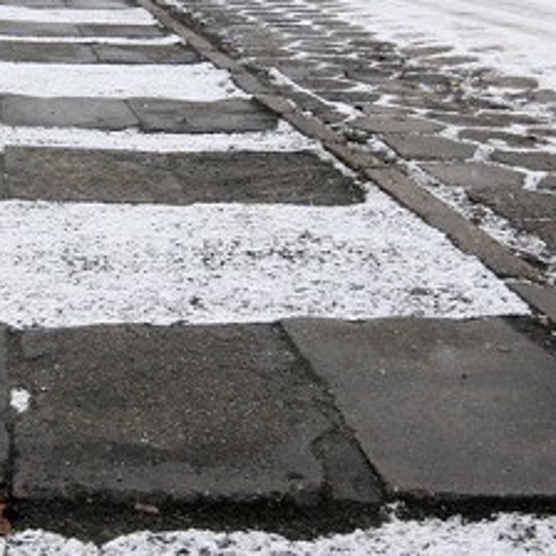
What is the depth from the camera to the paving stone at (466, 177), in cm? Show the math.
Opposite edges: (426, 173), (524, 176)
Physical size parallel to the image plane ≈ 36.0 cm
Size in pixels = √((524 − 426)² + (176 − 173)²) = 98 px
Focal length ≈ 1180 px
Distance from the camera = focal length × physical size / size in pixels = 1180 × 36.0 / 98 = 433.5 cm
